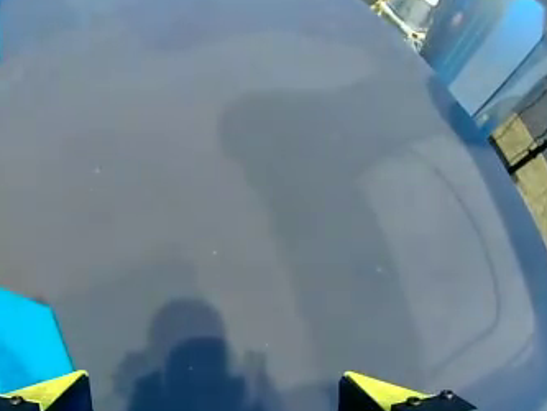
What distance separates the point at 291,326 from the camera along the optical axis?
312 millimetres

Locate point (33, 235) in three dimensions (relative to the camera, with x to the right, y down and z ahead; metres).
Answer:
(-0.243, 0.026, 0.294)

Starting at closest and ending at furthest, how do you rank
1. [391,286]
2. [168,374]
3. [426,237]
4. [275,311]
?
[168,374]
[275,311]
[391,286]
[426,237]

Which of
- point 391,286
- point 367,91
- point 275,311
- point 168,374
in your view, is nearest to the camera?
point 168,374

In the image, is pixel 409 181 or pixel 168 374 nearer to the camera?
pixel 168 374

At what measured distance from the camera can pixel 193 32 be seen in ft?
1.498

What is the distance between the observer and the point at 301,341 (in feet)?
1.010

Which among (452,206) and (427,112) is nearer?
(452,206)

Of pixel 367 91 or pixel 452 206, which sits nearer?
pixel 452 206

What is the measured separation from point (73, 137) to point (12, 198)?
0.100 m

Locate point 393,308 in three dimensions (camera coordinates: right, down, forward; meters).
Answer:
(0.129, 0.104, 0.341)

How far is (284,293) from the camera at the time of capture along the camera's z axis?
1.062 feet

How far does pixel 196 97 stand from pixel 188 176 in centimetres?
11.2

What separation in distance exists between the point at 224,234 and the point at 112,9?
43.0cm

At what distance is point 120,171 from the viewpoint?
0.342 meters

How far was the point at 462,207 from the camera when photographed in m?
0.418

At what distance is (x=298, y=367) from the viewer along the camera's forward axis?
0.973ft

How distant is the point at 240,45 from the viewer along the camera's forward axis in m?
0.458

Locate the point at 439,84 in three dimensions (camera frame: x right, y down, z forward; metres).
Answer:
(0.285, -0.207, 0.517)

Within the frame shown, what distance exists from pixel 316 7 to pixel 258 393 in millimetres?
587

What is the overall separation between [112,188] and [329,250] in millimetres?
233

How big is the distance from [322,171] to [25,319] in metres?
0.330

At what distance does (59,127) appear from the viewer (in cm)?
35.2
